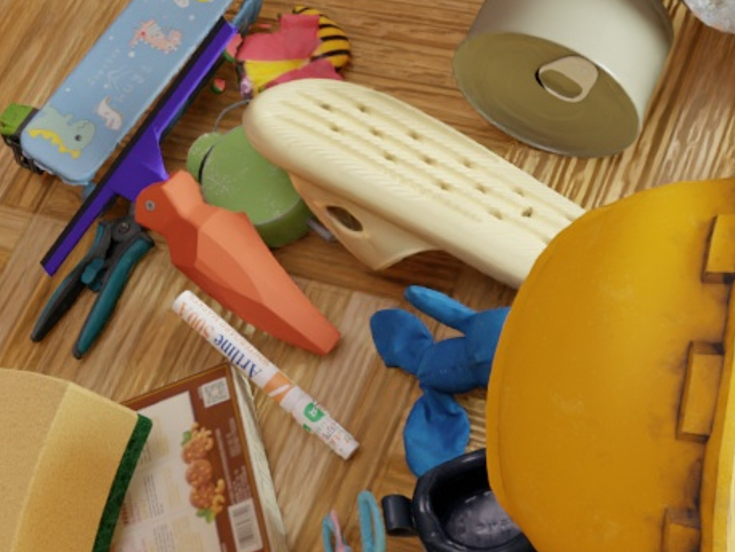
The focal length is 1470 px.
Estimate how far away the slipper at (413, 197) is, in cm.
94.5
